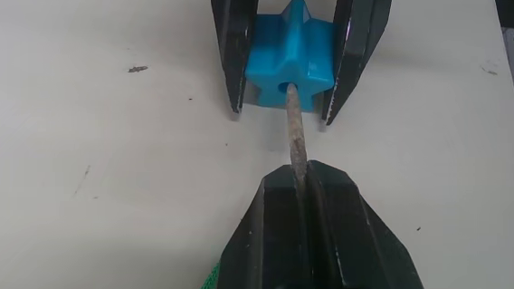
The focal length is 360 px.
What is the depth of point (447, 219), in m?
0.127
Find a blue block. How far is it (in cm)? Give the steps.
Location: (291, 50)
Edges: (250, 53), (332, 53)
Size in pixels = 332 - 250 = 82 px
Physical size ≈ 2.9 cm
Depth = focal length · physical size / size in pixels = 360 · 2.9 / 82 = 12.7 cm
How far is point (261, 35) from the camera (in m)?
0.130
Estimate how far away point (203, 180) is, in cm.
12.3
